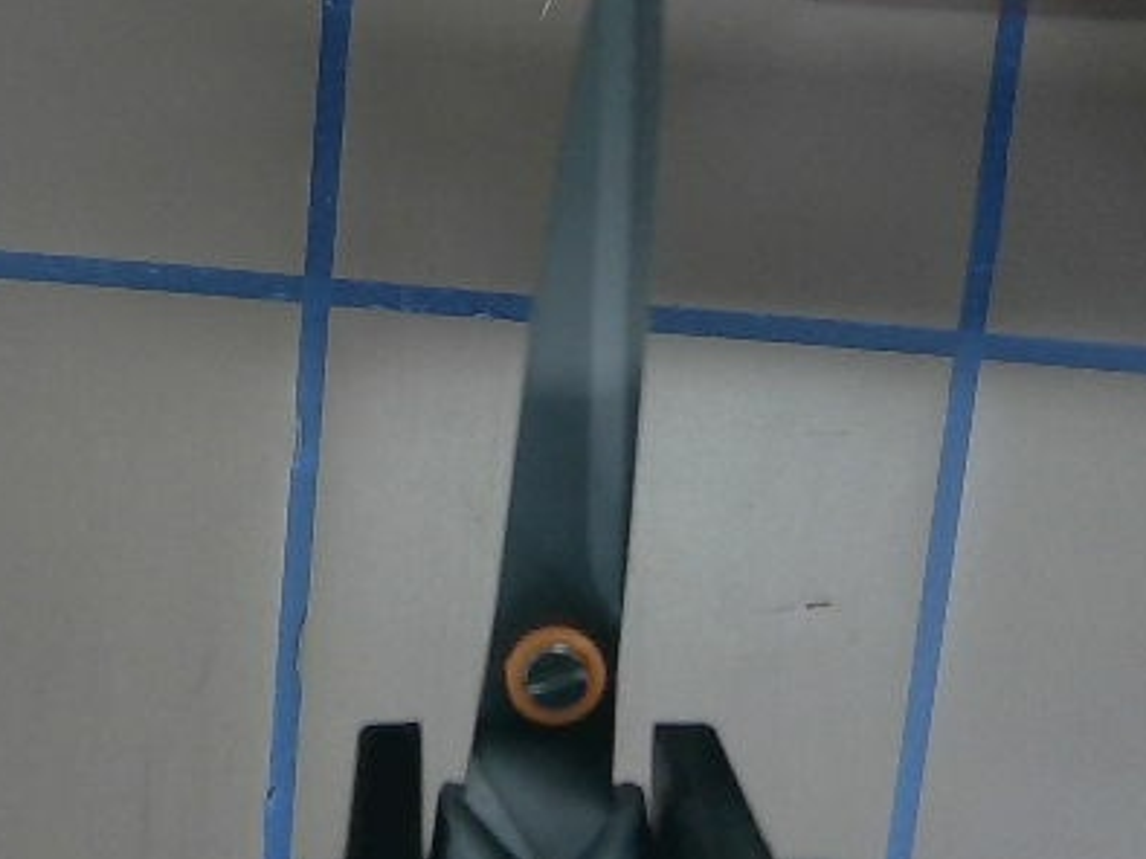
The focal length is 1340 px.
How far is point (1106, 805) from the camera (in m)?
0.52
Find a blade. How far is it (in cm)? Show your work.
Location: (535, 779)
Opposite edges: (526, 378), (639, 386)
Size in pixels = sqrt((639 - 526)^2 + (386 - 378)^2) = 113 px
Actual size: about 1.2 cm
Depth = focal length * actual size / size in pixels = 1340 * 1.2 / 113 = 14.2 cm
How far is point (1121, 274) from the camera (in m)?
0.49
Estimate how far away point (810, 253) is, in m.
0.48
